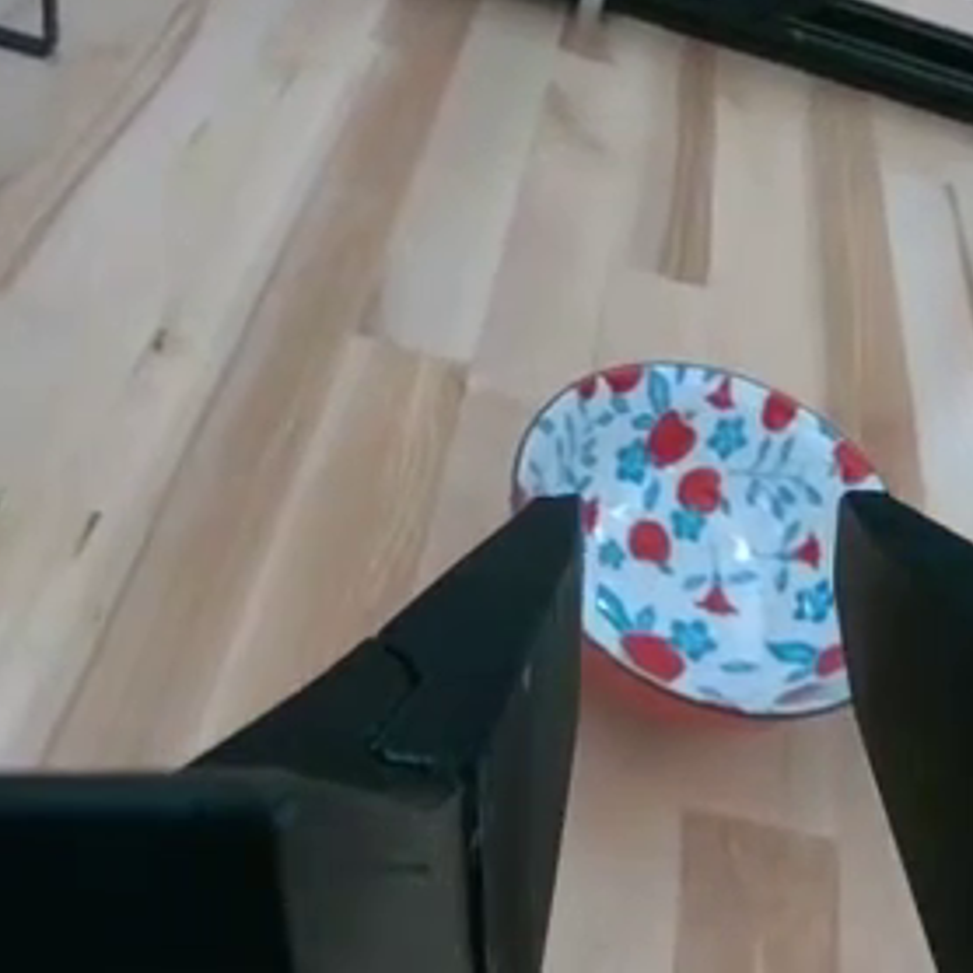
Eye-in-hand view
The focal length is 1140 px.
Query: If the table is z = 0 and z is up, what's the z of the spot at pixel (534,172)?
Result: It's 0 mm up.
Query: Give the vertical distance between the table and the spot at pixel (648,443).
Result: It's 32 mm up.
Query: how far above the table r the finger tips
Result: The drop is 209 mm.
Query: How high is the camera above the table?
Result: It's 292 mm up.
